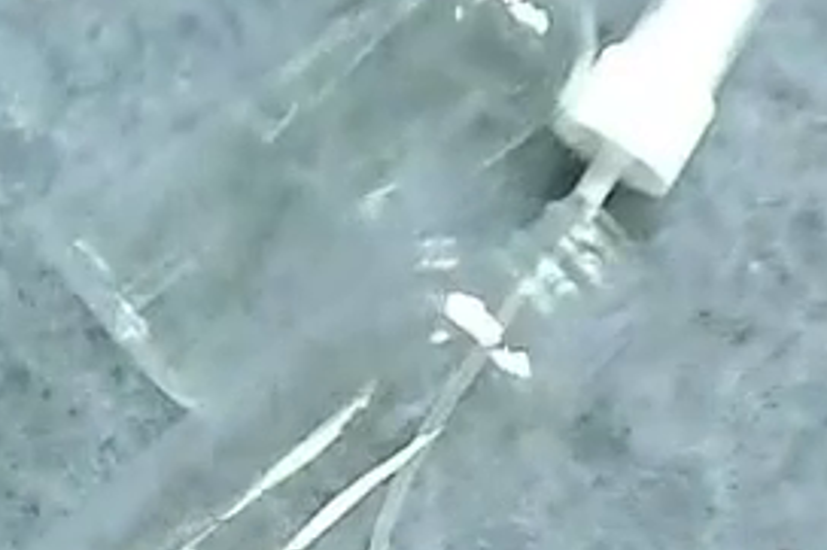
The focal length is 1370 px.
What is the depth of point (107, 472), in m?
0.240
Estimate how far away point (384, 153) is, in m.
0.251
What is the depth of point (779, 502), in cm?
24.1
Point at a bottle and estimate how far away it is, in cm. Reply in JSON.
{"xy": [247, 235], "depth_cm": 24.8}
